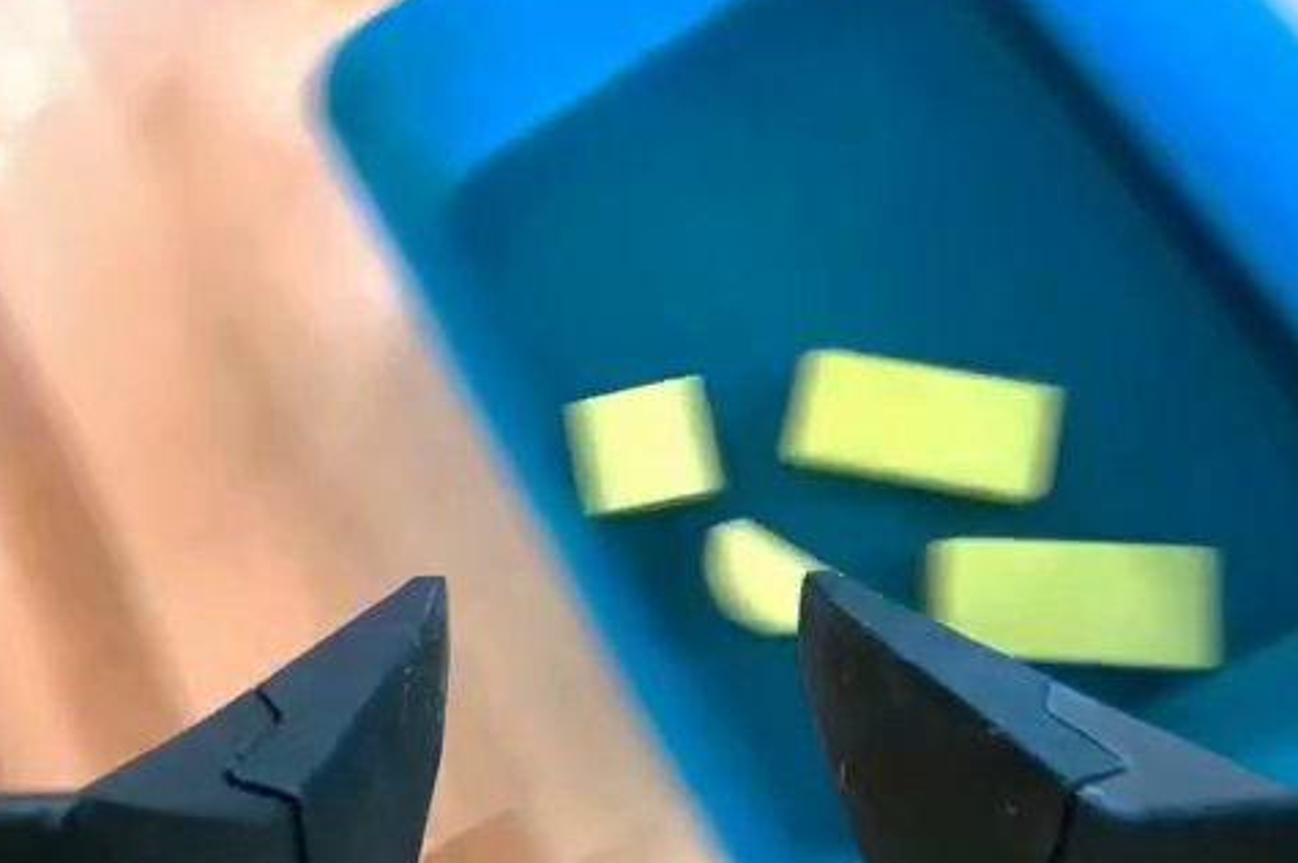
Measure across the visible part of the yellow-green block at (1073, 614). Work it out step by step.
Physical size ≈ 2.9 cm
Endpoints: (1072, 661), (1077, 541)
Apparent size = √((1077 − 1072)² + (661 − 541)²) = 120 px
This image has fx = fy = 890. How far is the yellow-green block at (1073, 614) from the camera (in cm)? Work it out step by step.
Distance from the camera = focal length × physical size / apparent size = 890 × 2.9 / 120 = 21.5 cm
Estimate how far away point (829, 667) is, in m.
0.096
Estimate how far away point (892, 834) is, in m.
0.084
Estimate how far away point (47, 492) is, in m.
0.300
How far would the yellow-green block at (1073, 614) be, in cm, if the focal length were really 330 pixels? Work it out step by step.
Distance from the camera = focal length × physical size / apparent size = 330 × 2.9 / 120 = 8.0 cm
